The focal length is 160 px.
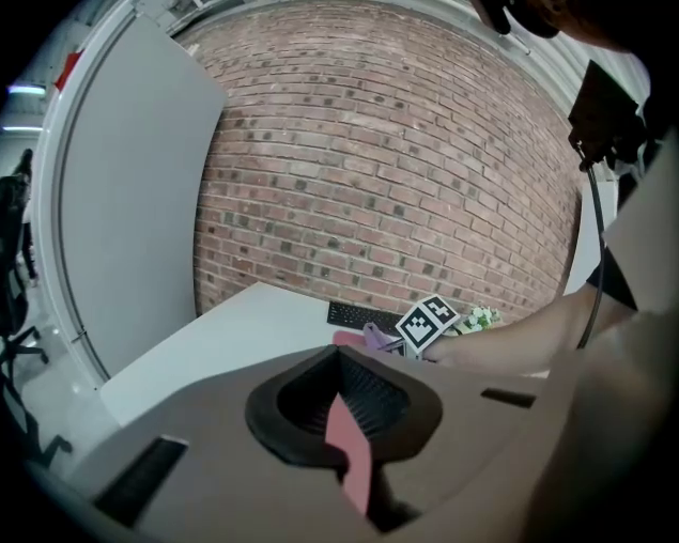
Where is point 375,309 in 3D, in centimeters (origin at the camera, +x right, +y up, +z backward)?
(14.9, -15.6, -64.2)

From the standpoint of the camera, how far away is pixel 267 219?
1.848ft

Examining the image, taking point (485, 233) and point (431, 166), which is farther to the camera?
point (485, 233)

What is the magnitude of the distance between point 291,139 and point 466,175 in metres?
0.686

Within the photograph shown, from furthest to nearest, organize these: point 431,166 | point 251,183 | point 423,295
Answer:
1. point 423,295
2. point 251,183
3. point 431,166

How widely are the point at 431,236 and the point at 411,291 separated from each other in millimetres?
227

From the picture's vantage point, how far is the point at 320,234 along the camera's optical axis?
572 mm

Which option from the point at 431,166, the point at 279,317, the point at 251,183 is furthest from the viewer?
the point at 251,183

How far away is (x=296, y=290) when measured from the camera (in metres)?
0.633

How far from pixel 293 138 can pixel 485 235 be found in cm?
86.0

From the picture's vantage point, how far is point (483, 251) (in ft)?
1.827

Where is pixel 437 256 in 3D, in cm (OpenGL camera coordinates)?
(38.4, 6.0, -57.4)

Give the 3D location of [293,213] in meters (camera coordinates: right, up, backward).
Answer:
(-0.167, 0.212, -0.554)

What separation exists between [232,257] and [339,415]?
670 mm

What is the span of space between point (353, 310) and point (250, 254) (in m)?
0.460

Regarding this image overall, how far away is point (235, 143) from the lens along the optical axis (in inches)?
18.85

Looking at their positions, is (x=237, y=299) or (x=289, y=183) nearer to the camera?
(x=237, y=299)

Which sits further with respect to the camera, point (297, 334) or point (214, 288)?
point (214, 288)

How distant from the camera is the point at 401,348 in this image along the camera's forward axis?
282mm

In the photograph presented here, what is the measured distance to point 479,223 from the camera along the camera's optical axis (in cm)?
52.8

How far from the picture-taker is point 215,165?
502mm

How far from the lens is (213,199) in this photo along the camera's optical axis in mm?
543

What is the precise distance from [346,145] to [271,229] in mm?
413
